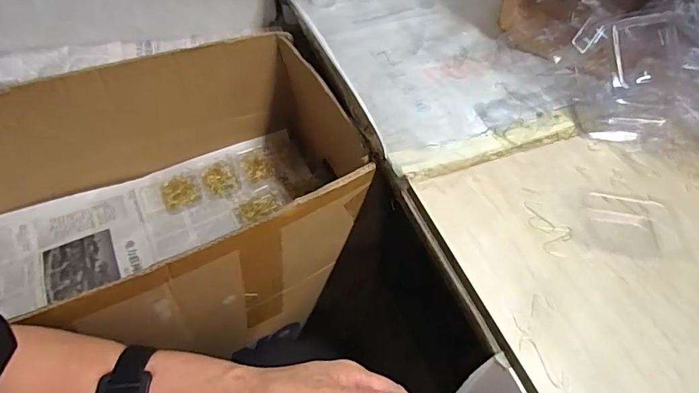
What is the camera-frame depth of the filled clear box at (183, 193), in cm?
78.4
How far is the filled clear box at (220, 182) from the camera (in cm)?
79.6
